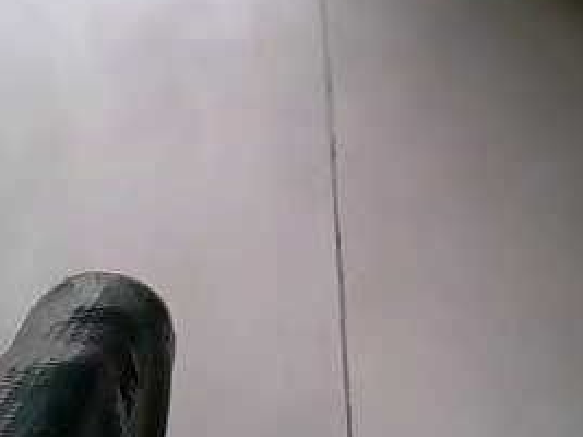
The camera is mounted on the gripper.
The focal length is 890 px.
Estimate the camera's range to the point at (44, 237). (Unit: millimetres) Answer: 626 millimetres.
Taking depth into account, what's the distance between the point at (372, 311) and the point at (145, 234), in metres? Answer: 0.163 metres.
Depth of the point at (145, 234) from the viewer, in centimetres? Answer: 60.5 centimetres.
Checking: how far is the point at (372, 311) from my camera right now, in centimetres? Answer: 56.0 centimetres.
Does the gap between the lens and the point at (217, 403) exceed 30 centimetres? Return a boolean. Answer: True
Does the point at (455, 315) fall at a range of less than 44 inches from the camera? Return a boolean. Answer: True
